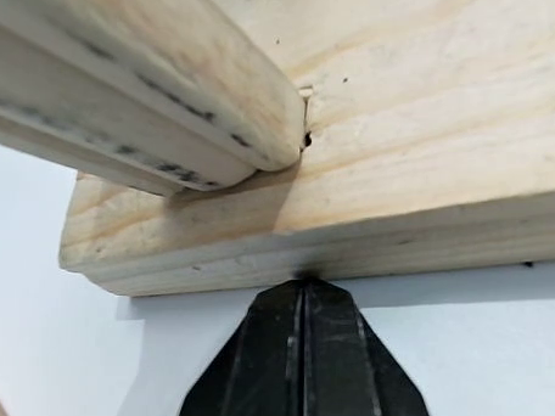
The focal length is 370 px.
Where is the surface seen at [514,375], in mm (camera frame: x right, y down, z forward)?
(47, 33, 67)

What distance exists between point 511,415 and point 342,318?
38 millimetres

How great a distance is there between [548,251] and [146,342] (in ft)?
0.348

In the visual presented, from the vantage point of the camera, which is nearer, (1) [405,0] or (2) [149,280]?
(1) [405,0]

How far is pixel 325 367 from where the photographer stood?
0.058 m

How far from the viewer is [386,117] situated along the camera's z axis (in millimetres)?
72

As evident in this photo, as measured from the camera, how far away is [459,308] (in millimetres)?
76

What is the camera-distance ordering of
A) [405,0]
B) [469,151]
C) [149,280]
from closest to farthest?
[469,151] → [405,0] → [149,280]

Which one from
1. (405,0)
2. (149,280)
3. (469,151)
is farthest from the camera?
(149,280)

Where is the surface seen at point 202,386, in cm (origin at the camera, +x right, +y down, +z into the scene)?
(-1.3, 3.0, 5.9)

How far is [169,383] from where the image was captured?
99mm

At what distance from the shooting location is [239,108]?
69 millimetres

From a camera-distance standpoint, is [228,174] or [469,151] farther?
[228,174]

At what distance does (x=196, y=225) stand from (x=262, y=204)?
1.9 cm

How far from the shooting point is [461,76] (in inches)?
2.71

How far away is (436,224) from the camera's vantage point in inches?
2.61

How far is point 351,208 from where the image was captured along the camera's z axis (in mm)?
68

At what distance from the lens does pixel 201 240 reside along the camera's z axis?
8.7 cm

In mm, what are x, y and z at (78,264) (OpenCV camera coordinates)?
(-60, 17, 114)

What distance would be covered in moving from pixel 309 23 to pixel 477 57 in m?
0.040

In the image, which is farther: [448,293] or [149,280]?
[149,280]

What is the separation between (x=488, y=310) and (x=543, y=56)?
0.158ft

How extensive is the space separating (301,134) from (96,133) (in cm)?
3.9
